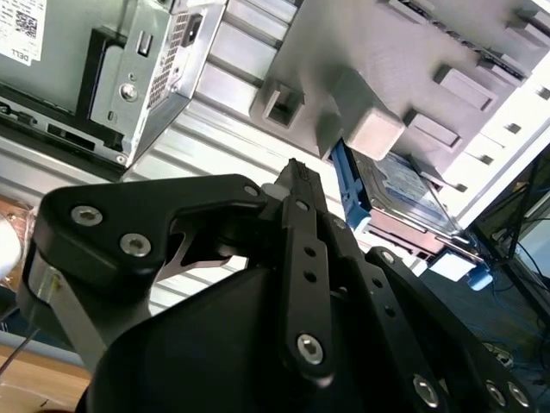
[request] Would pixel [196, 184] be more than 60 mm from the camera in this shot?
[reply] Yes.
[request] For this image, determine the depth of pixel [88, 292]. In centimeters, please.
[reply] 7.1 cm.
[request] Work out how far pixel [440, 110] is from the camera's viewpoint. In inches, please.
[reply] 13.2 in.
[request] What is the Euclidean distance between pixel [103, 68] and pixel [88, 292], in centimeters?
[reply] 14.1 cm.
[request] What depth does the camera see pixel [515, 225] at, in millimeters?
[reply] 1102 mm.
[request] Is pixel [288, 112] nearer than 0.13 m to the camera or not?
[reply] No.
